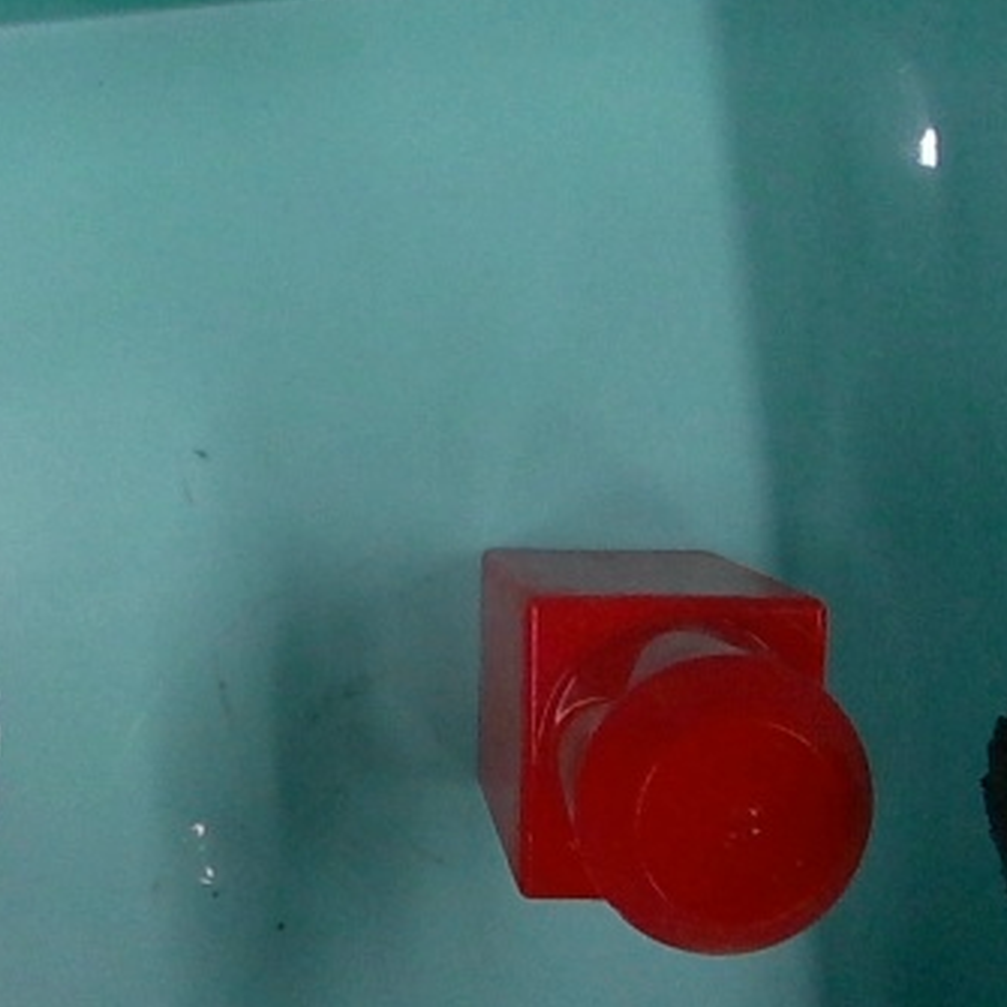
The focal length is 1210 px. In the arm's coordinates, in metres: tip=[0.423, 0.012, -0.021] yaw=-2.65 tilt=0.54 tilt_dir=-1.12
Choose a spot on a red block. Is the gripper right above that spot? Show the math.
Red block: pixel (665, 722)
Going straight down, the gripper lands at: (444, 615)
Gap right in the picture ≈ 0.015 m
Gap up in the picture ≈ 0.000 m
Picture right, in the arm's axes = (cos(yaw), sin(yaw)) = (cos(-2.65), sin(-2.65)) = (-0.882, -0.472)
Picture up, in the arm's axes = (-sin(yaw), cos(yaw)) = (0.472, -0.882)
Move = gap right × picture right + gap up × picture up = 0.015 × (-0.882, -0.472) + 0.000 × (0.472, -0.882) = (-0.013, -0.007) m
Goal = tip + move = (0.423, 0.012) + (-0.013, -0.007) = (0.410, 0.005) m
Length of the move = √((-0.013)² + (-0.007)²) = 0.015 m
Lined up (within 0.02 m)? 0.015 < 0.02, so yes
